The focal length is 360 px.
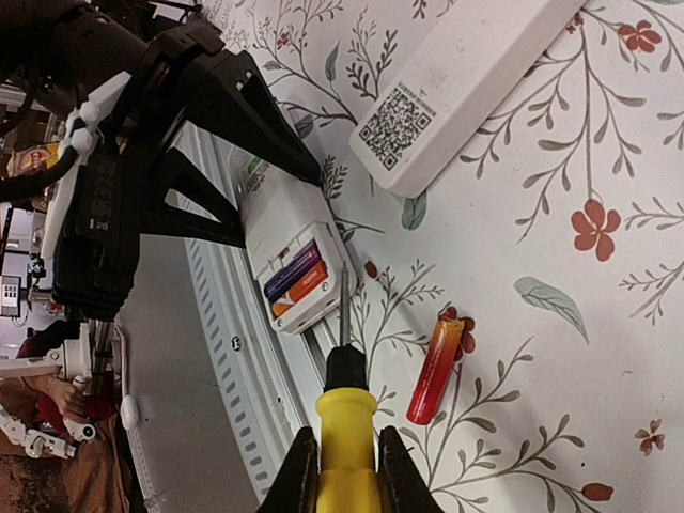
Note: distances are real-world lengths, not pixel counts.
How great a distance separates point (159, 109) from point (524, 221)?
0.147 meters

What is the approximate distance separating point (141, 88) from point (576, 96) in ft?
0.547

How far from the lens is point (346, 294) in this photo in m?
0.153

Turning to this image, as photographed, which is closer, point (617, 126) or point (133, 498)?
point (617, 126)

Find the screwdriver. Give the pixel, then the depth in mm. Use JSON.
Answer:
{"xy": [347, 422], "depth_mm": 91}

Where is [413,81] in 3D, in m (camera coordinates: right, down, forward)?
(0.026, -0.066, 0.127)

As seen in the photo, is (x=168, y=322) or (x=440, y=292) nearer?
(x=440, y=292)

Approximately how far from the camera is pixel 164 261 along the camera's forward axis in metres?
0.363

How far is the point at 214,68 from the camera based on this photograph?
128 mm

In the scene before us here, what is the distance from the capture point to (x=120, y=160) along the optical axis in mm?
107

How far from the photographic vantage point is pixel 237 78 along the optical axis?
14.6 cm

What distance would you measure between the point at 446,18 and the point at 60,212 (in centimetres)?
15.1

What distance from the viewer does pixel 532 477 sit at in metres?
0.099

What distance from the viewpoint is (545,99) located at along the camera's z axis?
11.0cm

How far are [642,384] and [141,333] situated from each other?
0.499m

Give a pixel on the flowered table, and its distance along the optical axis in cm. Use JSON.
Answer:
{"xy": [599, 139], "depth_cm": 9.6}

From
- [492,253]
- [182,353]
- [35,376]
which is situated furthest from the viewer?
[35,376]

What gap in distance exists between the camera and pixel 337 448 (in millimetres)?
79

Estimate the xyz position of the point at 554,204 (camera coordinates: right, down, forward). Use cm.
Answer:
(7.0, -1.7, 10.7)
